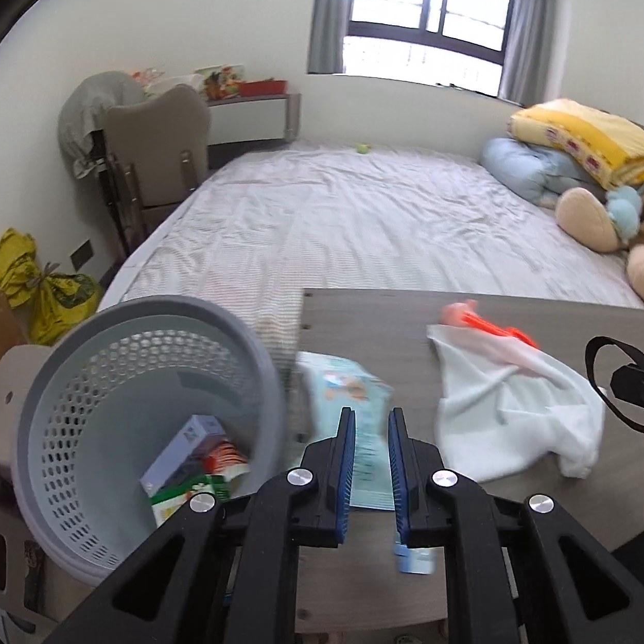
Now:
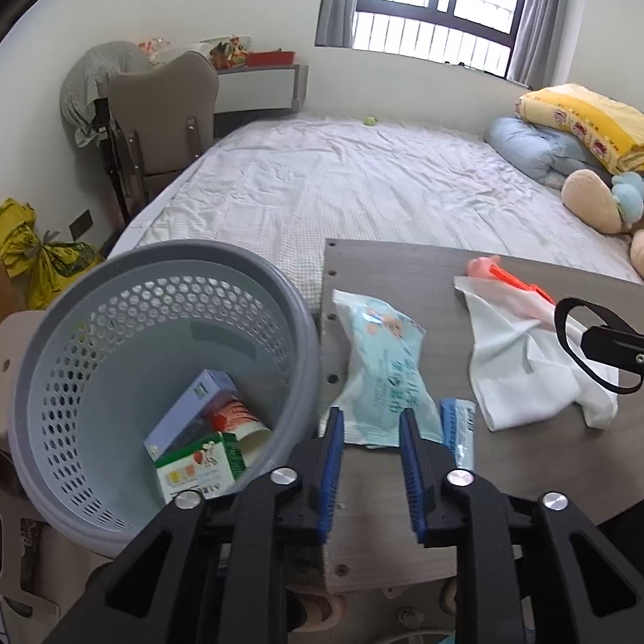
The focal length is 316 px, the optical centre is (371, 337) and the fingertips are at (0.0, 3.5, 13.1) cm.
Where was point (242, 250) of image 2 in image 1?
[218, 309]
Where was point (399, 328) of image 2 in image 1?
[361, 390]
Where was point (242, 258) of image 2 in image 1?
[218, 317]
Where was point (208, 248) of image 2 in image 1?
[188, 305]
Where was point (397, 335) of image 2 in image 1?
[357, 398]
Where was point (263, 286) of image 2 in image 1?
[238, 343]
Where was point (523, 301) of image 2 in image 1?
[499, 347]
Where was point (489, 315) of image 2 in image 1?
[461, 366]
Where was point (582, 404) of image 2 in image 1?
[559, 453]
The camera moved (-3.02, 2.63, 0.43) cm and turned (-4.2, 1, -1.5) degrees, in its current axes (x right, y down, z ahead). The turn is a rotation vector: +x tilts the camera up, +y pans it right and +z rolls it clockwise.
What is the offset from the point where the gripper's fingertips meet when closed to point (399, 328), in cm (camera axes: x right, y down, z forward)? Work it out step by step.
In image 1: (361, 390)
Lens distortion: small
Without the rotation = (361, 390) rotated by (4.2, -1, 1.5) degrees = (355, 366)
Shift in x = 355 - 399 = -44 px
Pixels from centre = 355 - 371 = -16 px
Depth = (focal length * move right - pixels from centre * move ahead) / shift = (316 * (-3.02) - (-16) * 0.43) / (-44) = (-954.32 - (-6.88)) / (-44) = -947.44 / (-44) = 21.5 cm
Right of the camera = (x - centre x) * depth / focal length = (399 - 371) * 21.5 / 316 = 1.9 cm
Down from the camera = (y - centre y) * depth / focal length = (328 - 337) * 21.5 / 316 = -0.6 cm
Offset = (right, down, depth) - fingertips = (1.9, -0.6, 21.5) - (0.0, 3.5, 13.1) = (1.9, -4.1, 8.4) cm
If I closed now, would that point be between the fingertips? no
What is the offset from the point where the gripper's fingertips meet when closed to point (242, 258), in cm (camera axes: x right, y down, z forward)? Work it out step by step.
In image 1: (218, 317)
Lens distortion: too large to triangulate
Depth: about 24.5 cm
Right of the camera: about -10.9 cm
Down from the camera: about -6.7 cm
Offset = (right, down, depth) - fingertips = (-10.9, -6.7, 24.5) - (0.0, 3.5, 13.1) = (-10.9, -10.2, 11.4) cm
If I closed now, would that point be between the fingertips? no
